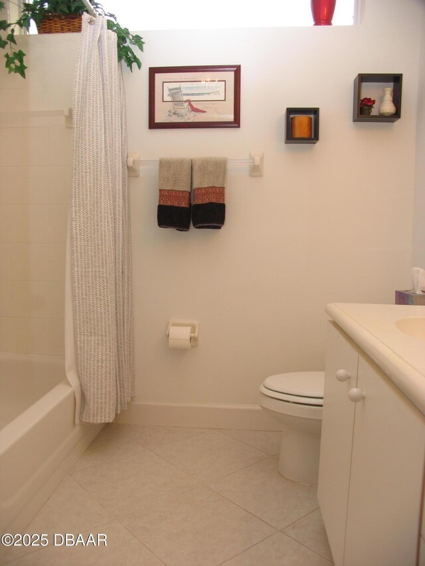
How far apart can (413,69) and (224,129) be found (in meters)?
0.95

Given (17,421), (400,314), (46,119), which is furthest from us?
(46,119)

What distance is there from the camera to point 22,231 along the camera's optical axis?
7.30 ft

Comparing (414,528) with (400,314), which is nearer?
(414,528)

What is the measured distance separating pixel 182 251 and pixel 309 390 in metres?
0.99

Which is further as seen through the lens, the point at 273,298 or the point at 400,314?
the point at 273,298

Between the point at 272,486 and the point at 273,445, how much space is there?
0.37 meters

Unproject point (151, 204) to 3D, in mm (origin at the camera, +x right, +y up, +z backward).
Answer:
(-317, 412, -2361)

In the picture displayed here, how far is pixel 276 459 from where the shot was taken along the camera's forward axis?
2105mm

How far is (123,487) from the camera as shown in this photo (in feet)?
6.01

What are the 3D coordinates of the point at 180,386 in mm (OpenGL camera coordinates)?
(-173, -558, -2439)

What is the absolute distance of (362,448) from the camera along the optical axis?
3.37 feet

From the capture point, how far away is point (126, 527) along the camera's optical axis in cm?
158

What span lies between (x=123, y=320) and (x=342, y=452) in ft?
4.18

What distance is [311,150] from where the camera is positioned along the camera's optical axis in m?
2.28

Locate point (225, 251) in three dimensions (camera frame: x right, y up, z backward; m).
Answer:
(0.07, 0.16, -2.35)

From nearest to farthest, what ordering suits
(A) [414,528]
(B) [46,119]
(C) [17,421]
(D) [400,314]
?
(A) [414,528], (D) [400,314], (C) [17,421], (B) [46,119]

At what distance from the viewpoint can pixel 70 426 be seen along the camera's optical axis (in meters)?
1.94

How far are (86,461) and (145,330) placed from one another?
70 centimetres

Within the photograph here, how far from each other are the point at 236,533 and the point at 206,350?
0.99 meters

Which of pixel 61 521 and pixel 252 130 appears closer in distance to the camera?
pixel 61 521

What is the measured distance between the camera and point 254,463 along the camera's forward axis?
2061 millimetres

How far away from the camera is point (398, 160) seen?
2.23 metres
